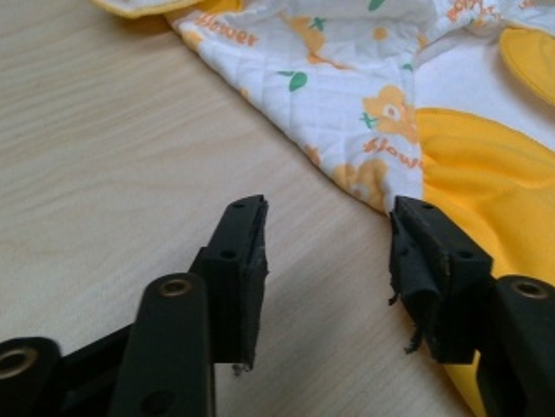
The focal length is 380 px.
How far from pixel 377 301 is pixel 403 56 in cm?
12.1

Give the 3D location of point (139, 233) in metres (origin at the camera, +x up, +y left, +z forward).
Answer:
(-0.009, 0.047, 0.132)

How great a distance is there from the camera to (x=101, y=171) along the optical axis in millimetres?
143

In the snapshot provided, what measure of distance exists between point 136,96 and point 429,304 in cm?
14.4

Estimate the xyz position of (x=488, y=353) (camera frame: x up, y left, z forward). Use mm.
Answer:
(-27, -39, 66)

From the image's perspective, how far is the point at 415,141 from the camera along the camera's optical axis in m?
0.152

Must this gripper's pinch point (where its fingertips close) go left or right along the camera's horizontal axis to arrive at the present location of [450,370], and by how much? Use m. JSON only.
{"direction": "right", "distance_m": 0.037}

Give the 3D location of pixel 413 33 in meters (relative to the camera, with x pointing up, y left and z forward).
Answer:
(0.087, -0.068, 0.183)

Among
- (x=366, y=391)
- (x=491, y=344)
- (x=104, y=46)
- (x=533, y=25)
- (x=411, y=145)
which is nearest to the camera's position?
(x=491, y=344)

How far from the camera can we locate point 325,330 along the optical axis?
0.391 feet

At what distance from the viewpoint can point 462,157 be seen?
0.151 m

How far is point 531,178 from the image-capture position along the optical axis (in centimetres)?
14.5

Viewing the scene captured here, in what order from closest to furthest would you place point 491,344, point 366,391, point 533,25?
point 491,344 → point 366,391 → point 533,25

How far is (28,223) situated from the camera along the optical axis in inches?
5.13

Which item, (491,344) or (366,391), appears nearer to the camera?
(491,344)

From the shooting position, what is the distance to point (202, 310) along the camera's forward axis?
64 mm

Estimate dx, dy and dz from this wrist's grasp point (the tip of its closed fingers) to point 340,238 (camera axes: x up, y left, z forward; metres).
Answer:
(-0.004, -0.007, 0.024)

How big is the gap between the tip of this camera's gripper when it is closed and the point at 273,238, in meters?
0.028

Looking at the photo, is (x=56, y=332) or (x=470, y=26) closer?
(x=56, y=332)

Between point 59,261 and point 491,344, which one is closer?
point 491,344

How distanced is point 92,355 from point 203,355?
0.074 feet

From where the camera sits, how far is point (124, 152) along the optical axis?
0.487ft

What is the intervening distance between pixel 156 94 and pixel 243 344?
4.96 inches

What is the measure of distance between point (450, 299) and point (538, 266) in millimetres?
78

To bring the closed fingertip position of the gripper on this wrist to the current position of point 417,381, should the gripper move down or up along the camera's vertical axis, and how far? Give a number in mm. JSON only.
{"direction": "down", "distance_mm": 46}

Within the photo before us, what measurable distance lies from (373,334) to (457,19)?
0.546 ft

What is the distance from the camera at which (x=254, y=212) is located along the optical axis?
0.092 metres
